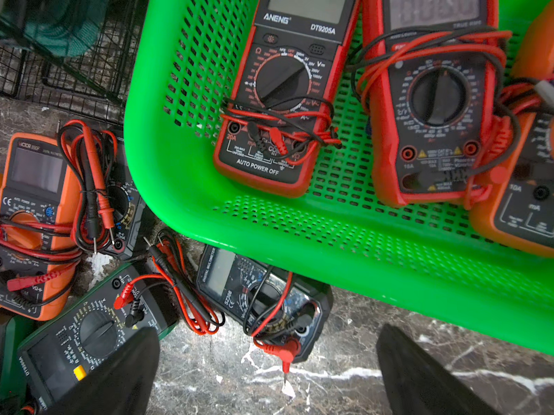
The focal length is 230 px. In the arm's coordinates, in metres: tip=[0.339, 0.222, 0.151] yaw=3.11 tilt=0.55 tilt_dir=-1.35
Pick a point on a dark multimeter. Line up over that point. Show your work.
Dark multimeter: pixel (126, 208)
Going straight down, the gripper lands at: (285, 287)
Gap right in the picture ≈ -0.156 m
Gap up in the picture ≈ 0.058 m
Picture right, in the arm's axes = (cos(yaw), sin(yaw)) = (cos(3.11), sin(3.11)) = (-1.000, 0.032)
Picture up, in the arm's axes = (-sin(yaw), cos(yaw)) = (-0.032, -1.000)
Move = gap right · picture right + gap up · picture up = -0.156 · (-1.000, 0.032) + 0.058 · (-0.032, -1.000) = (0.154, -0.063) m
New position = tip + move = (0.339, 0.222) + (0.154, -0.063) = (0.493, 0.159) m
Distance to move = √(0.154² + (-0.063)²) = 0.166 m
Lined up before the move (within 0.02 m)? 0.166 ≥ 0.02, so no
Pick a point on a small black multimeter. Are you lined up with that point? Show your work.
Small black multimeter: pixel (261, 302)
Going straight down, the gripper lands at: (285, 287)
Gap right in the picture ≈ -0.021 m
Gap up in the picture ≈ -0.016 m
Picture right, in the arm's axes = (cos(yaw), sin(yaw)) = (cos(3.11), sin(3.11)) = (-1.000, 0.032)
Picture up, in the arm's axes = (-sin(yaw), cos(yaw)) = (-0.032, -1.000)
Move = gap right · picture right + gap up · picture up = -0.021 · (-1.000, 0.032) + (-0.016) · (-0.032, -1.000) = (0.022, 0.015) m
New position = tip + move = (0.339, 0.222) + (0.022, 0.015) = (0.361, 0.237) m
Distance to move = √(0.022² + 0.015²) = 0.027 m
Lined up (within 0.02 m)? 0.027 ≥ 0.02, so no
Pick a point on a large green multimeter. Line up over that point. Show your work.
Large green multimeter: pixel (91, 334)
Going straight down, the gripper lands at: (285, 287)
Gap right in the picture ≈ -0.195 m
Gap up in the picture ≈ -0.058 m
Picture right, in the arm's axes = (cos(yaw), sin(yaw)) = (cos(3.11), sin(3.11)) = (-1.000, 0.032)
Picture up, in the arm's axes = (-sin(yaw), cos(yaw)) = (-0.032, -1.000)
Move = gap right · picture right + gap up · picture up = -0.195 · (-1.000, 0.032) + (-0.058) · (-0.032, -1.000) = (0.197, 0.052) m
New position = tip + move = (0.339, 0.222) + (0.197, 0.052) = (0.536, 0.274) m
Distance to move = √(0.197² + 0.052²) = 0.204 m
Lined up before the move (within 0.02 m)? 0.204 ≥ 0.02, so no
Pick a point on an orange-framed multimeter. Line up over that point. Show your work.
Orange-framed multimeter: pixel (34, 222)
Going straight down, the gripper lands at: (285, 287)
Gap right in the picture ≈ -0.240 m
Gap up in the picture ≈ 0.045 m
Picture right, in the arm's axes = (cos(yaw), sin(yaw)) = (cos(3.11), sin(3.11)) = (-1.000, 0.032)
Picture up, in the arm's axes = (-sin(yaw), cos(yaw)) = (-0.032, -1.000)
Move = gap right · picture right + gap up · picture up = -0.240 · (-1.000, 0.032) + 0.045 · (-0.032, -1.000) = (0.239, -0.053) m
New position = tip + move = (0.339, 0.222) + (0.239, -0.053) = (0.578, 0.169) m
Distance to move = √(0.239² + (-0.053)²) = 0.245 m
Lined up before the move (within 0.02 m)? 0.245 ≥ 0.02, so no
